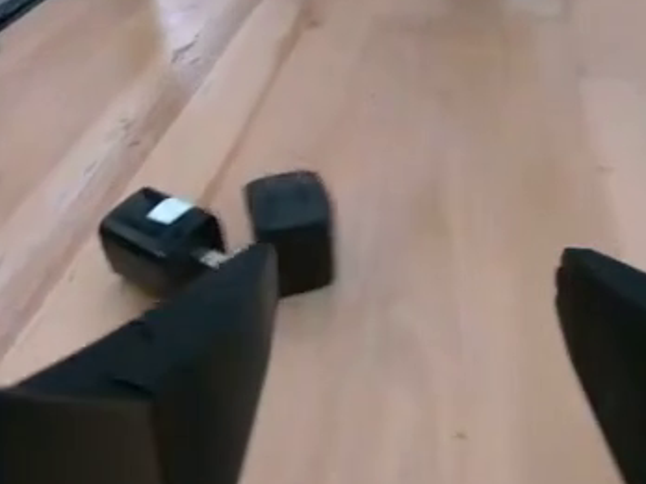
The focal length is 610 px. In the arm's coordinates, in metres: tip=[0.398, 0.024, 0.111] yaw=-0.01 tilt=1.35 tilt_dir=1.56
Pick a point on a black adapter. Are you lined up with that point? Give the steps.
Black adapter: pixel (158, 238)
Spot straight below the gripper: below the picture
Gap right in the picture ≈ -0.084 m
Gap up in the picture ≈ 0.091 m
Picture right, in the arm's axes = (cos(yaw), sin(yaw)) = (cos(-0.01), sin(-0.01)) = (1.000, -0.010)
Picture up, in the arm's axes = (-sin(yaw), cos(yaw)) = (0.010, 1.000)
Move = gap right × picture right + gap up × picture up = -0.084 × (1.000, -0.010) + 0.091 × (0.010, 1.000) = (-0.083, 0.092) m
New position = tip + move = (0.398, 0.024) + (-0.083, 0.092) = (0.315, 0.116) m
Distance to move = √((-0.083)² + 0.092²) = 0.124 m
Lined up (within 0.02 m)? 0.124 ≥ 0.02, so no
